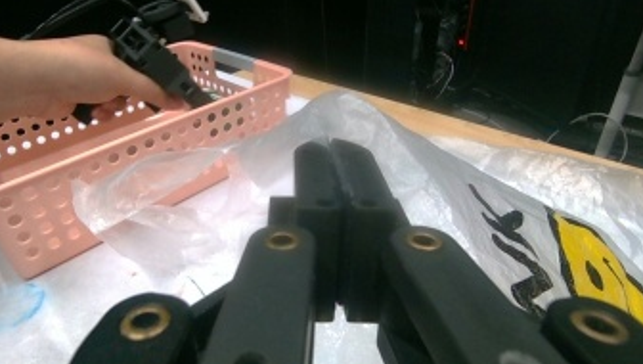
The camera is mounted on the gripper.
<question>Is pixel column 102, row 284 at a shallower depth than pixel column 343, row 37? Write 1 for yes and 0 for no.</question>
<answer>1</answer>
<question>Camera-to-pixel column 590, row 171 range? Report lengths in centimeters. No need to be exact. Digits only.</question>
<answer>40</answer>
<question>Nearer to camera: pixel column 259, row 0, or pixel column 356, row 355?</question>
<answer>pixel column 356, row 355</answer>
